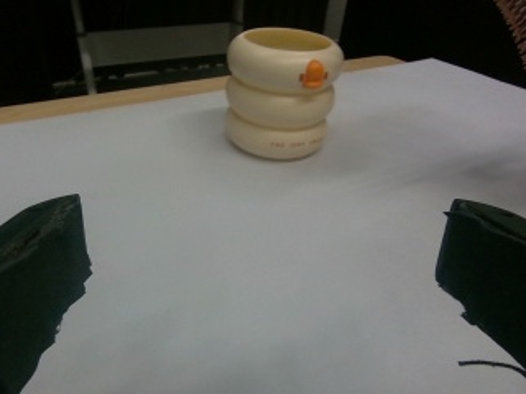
### Find the depth of the cup.
a: 11.3 inches
b: 6.3 inches
a

### Does the cup have a width larger than 6 inches?
a: No
b: Yes
a

